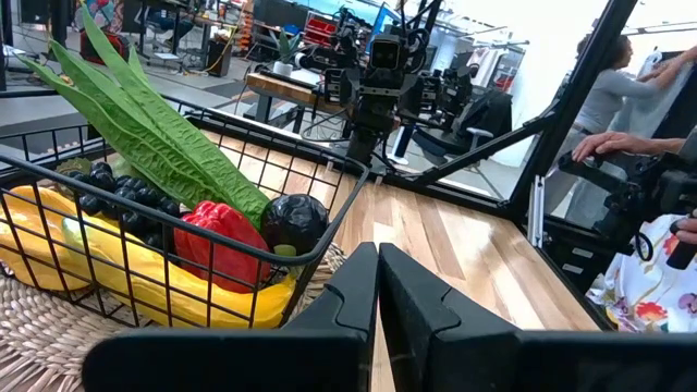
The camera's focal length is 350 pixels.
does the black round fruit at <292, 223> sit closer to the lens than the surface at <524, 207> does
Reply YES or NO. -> YES
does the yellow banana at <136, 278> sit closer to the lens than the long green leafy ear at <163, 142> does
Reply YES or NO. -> YES
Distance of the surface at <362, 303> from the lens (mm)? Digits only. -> 68
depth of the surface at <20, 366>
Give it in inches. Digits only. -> 8.6
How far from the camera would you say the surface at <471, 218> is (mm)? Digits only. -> 715
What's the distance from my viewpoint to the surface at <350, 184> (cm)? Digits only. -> 69.4
